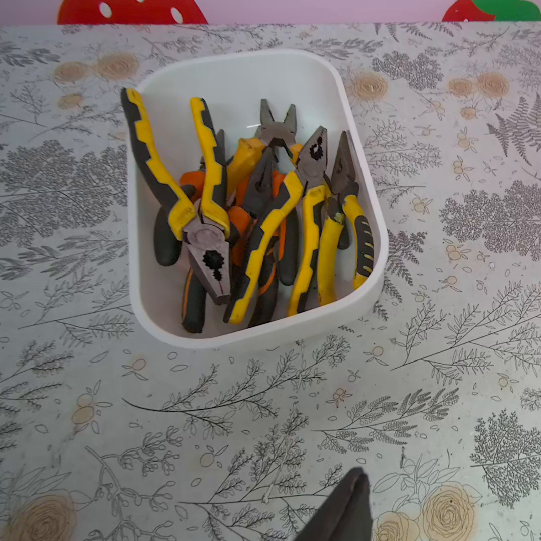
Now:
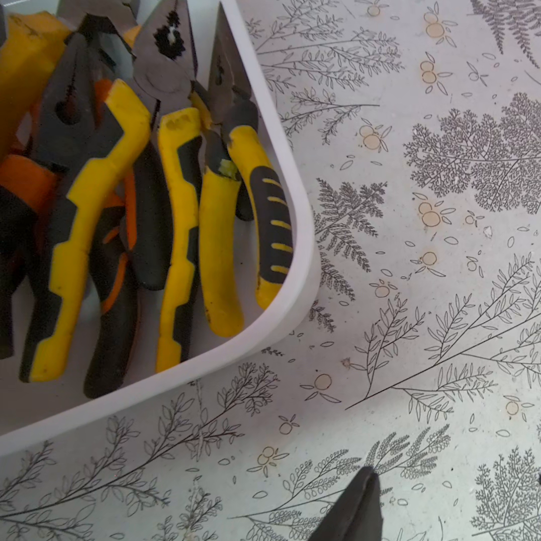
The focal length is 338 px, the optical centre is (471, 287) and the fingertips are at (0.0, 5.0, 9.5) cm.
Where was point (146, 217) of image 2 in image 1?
[288, 244]
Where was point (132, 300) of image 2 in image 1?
[275, 289]
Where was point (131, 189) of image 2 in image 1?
[283, 228]
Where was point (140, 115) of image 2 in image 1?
[299, 188]
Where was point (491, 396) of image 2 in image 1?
[488, 372]
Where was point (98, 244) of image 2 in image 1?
[264, 255]
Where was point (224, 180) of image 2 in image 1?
[336, 224]
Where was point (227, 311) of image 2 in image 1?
[329, 296]
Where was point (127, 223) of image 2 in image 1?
[279, 246]
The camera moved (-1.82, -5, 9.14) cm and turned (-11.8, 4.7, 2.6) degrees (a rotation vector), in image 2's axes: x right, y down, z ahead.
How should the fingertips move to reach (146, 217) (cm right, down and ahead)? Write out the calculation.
Match in image 1: (288, 244)
Lens distortion: small
With the camera's turn undone = (288, 244) rotated by (11.8, -4.7, -2.6) degrees = (237, 176)
Shift in x = 237 - 146 = 91 px
Pixels from centre = 237 - 471 = -234 px
Depth = (focal length * move right - pixels from centre * move ahead) / shift = (338 * (-1.82) - (-234) * 9.14) / 91 = (-615.16 - (-2138.76)) / 91 = 1523.6 / 91 = 16.7 cm
Right of the camera ~ -16.1 cm
Down from the camera ~ -3.3 cm
From the fingertips = (right, down, depth) - fingertips = (-16.1, -3.3, 16.7) - (0.0, 5.0, 9.5) = (-16.1, -8.3, 7.2) cm
If I closed now, would that point be between the fingertips? no
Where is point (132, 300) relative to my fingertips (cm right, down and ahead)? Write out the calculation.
Match in image 1: (275, 289)
Lens distortion: small
With the camera's turn undone = (275, 289) rotated by (11.8, -4.7, -2.6) degrees = (231, 227)
Shift in x = 231 - 132 = 99 px
Pixels from centre = 231 - 471 = -240 px
Depth = (focal length * move right - pixels from centre * move ahead) / shift = (338 * (-1.82) - (-240) * 9.14) / 99 = (-615.16 - (-2193.6)) / 99 = 1578.44 / 99 = 15.9 cm
Right of the camera = (x - centre x) * depth / focal length = (132 - 471) * 15.9 / 338 = -15.9 cm
Down from the camera = (y - centre y) * depth / focal length = (300 - 287) * 15.9 / 338 = 0.6 cm
From the fingertips = (right, down, depth) - fingertips = (-15.9, 0.6, 15.9) - (0.0, 5.0, 9.5) = (-15.9, -4.4, 6.4) cm
If I closed now, would that point be between the fingertips? no
